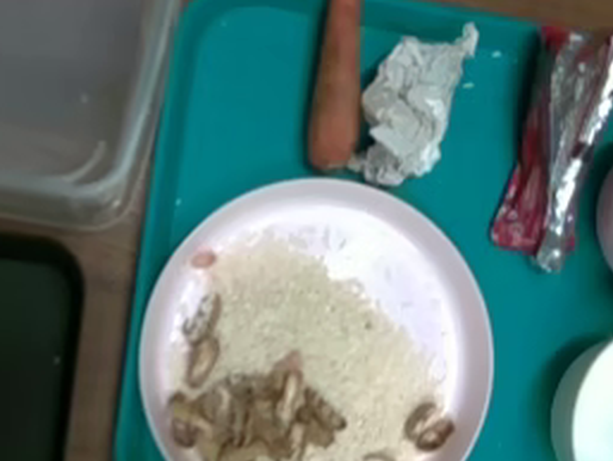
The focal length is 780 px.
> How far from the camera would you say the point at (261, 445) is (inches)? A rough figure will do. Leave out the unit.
15
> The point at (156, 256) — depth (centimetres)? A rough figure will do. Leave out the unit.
40
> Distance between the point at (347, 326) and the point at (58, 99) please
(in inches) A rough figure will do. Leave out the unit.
8
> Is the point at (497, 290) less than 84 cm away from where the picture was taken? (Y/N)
Y.
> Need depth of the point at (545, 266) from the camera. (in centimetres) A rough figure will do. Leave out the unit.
44
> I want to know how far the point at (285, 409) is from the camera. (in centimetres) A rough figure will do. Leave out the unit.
40
